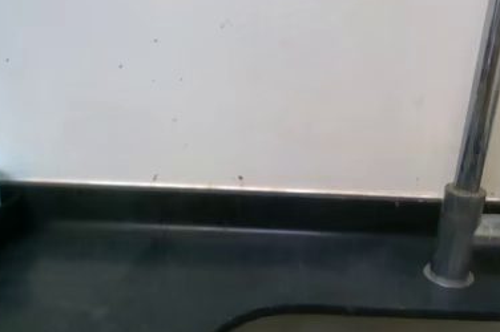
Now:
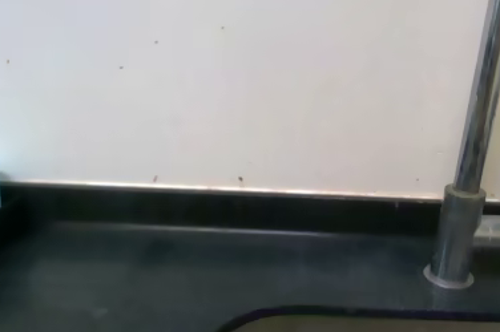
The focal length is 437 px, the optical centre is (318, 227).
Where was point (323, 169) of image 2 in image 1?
[323, 168]
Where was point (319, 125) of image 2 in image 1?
[319, 124]
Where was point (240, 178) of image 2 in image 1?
[239, 177]
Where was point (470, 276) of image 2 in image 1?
[470, 275]
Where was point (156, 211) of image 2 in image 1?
[155, 210]
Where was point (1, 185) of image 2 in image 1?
[1, 184]
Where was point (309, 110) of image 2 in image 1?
[309, 109]
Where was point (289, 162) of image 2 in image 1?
[289, 161]
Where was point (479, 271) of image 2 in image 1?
[479, 270]
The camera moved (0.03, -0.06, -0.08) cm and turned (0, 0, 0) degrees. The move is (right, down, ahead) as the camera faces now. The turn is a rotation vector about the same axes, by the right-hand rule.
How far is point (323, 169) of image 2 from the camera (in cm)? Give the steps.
Same point in image 1: (323, 168)
Lens distortion: small
Corrected for the turn = (323, 168) rotated by (0, 0, 0) degrees = (323, 168)
Parallax in y = 168 − 169 = -1 px, too small to triangulate
Estimated depth ≈ 48.8 cm
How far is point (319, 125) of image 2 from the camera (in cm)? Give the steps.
Same point in image 1: (319, 124)
Lens distortion: small
Corrected for the turn = (319, 124) rotated by (0, 0, 0) degrees = (319, 124)
Parallax in y = 124 − 125 = -1 px, too small to triangulate
Estimated depth ≈ 46.7 cm
